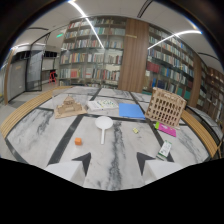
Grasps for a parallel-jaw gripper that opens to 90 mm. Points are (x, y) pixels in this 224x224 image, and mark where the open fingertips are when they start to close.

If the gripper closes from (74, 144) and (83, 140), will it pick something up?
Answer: Yes

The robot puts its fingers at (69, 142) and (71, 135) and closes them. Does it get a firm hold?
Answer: No

